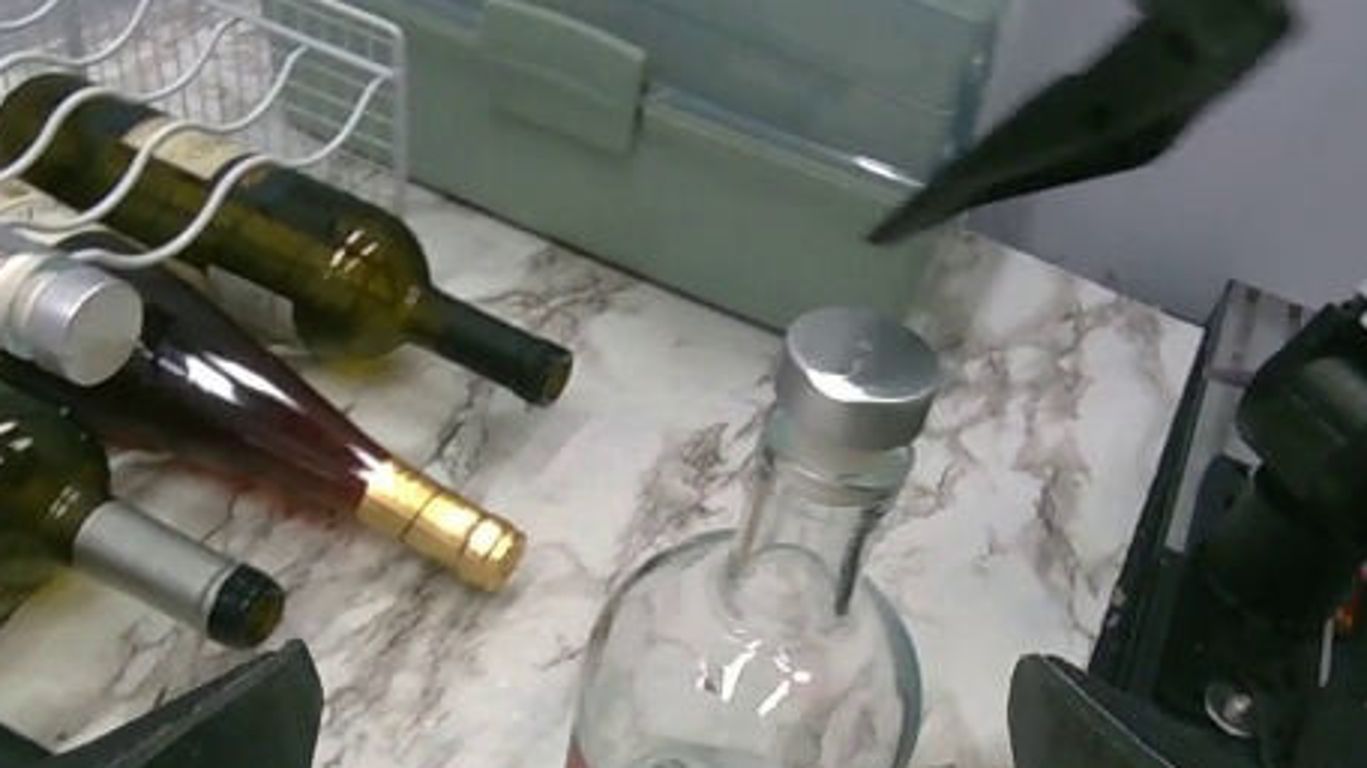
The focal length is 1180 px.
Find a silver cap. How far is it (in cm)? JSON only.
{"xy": [855, 370], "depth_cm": 23.4}
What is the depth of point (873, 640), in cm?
30.0
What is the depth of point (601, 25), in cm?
59.2
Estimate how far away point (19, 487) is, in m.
0.400
